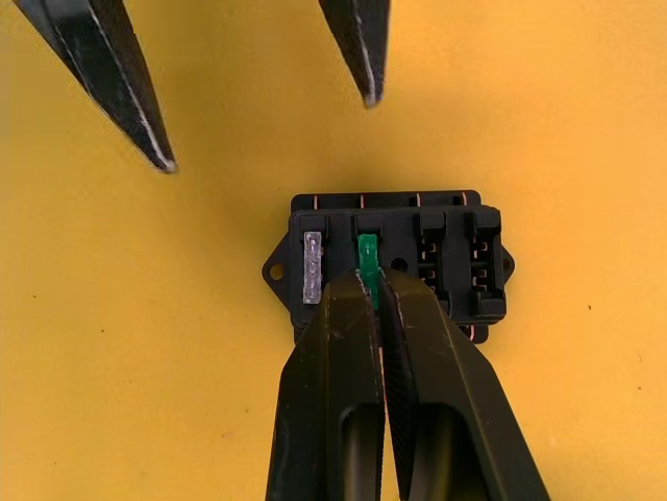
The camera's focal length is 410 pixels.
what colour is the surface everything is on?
it's a yellow-orange colour.
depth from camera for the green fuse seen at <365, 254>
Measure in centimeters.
10.7
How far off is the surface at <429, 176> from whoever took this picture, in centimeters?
14.4
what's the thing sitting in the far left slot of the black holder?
a clear, greyish fuse
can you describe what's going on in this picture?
a black fuse box sits on a yellow surface, with two fuses in it and a couple of empty slots on the right. a pair of dark pointed jaws reaches up from the bottom to one of the fuses, and two more dark pointed tips poke in from the top.
